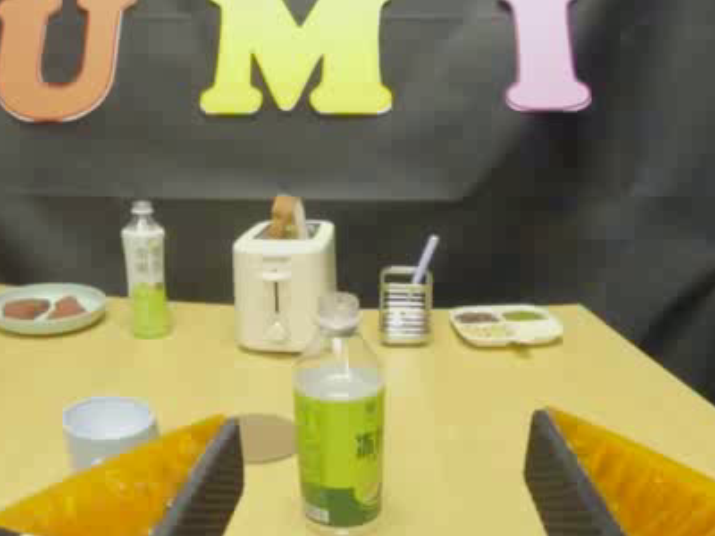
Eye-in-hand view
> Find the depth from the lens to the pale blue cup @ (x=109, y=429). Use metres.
0.409 m
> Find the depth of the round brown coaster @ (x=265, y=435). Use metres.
0.546 m
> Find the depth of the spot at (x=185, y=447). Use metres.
0.137 m
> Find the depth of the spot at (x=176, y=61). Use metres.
0.963 m
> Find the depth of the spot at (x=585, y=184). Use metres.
1.010 m
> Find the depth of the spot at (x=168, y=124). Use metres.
0.984 m
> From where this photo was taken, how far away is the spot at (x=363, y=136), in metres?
0.998 m
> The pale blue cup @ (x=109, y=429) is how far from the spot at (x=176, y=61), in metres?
0.813 m
